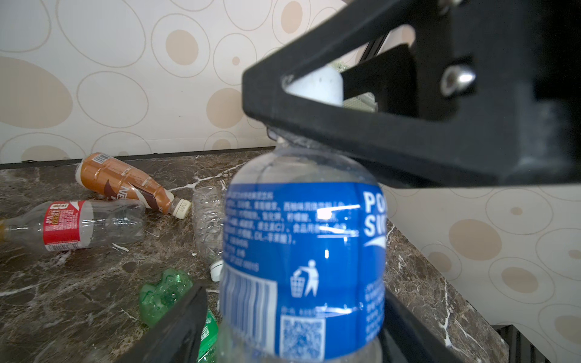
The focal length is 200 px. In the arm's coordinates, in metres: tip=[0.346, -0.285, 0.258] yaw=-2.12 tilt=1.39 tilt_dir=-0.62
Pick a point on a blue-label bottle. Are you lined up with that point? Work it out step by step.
Blue-label bottle: at (302, 251)
Where the gripper would land if it went straight down: (286, 299)
Error right in the picture ~ -0.013 m (measured in the arm's xy plane; from this camera angle, the point appears right of the landing spot)
Error up in the picture ~ -0.009 m (measured in the arm's xy plane; from this camera angle, the point appears above the landing spot)
Picture right, in the arm's axes = (cos(yaw), sin(yaw)) = (cos(-2.12), sin(-2.12)) = (-0.522, -0.853)
Picture up, in the arm's axes = (-sin(yaw), cos(yaw)) = (0.853, -0.522)
Move = error right * picture right + error up * picture up = -0.013 * (-0.522, -0.853) + (-0.009) * (0.853, -0.522) = (-0.001, 0.016) m
Goal = tip + move = (0.346, -0.285) + (-0.001, 0.016) = (0.345, -0.269) m
Length of the move = sqrt((-0.001)**2 + 0.016**2) = 0.016 m
Lined up (within 0.02 m)? 0.016 < 0.02, so yes
